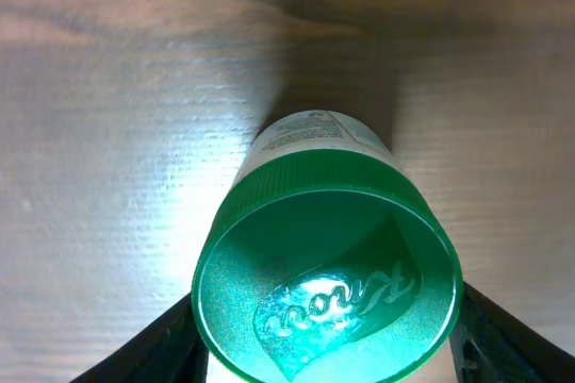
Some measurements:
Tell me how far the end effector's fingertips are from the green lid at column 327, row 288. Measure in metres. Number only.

0.020

